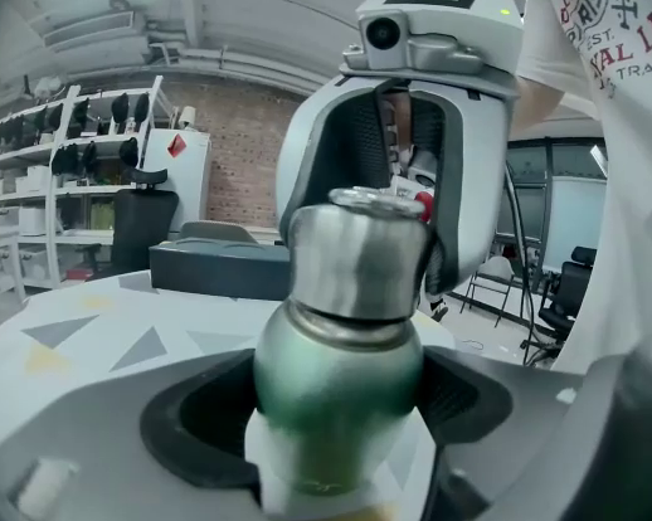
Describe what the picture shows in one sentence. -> A green and silver metal bottle is held between a gripper's jaws above a white table with a triangle pattern, with another robotic gripper, shelves and a brick wall behind it.
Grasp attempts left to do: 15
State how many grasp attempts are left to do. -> 15 grasp attempts
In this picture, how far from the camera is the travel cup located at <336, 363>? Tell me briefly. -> Somewhere near 6.5 centimetres.
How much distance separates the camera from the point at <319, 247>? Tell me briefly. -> Estimated at 6.6 centimetres.
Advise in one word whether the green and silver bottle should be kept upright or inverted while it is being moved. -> Upright
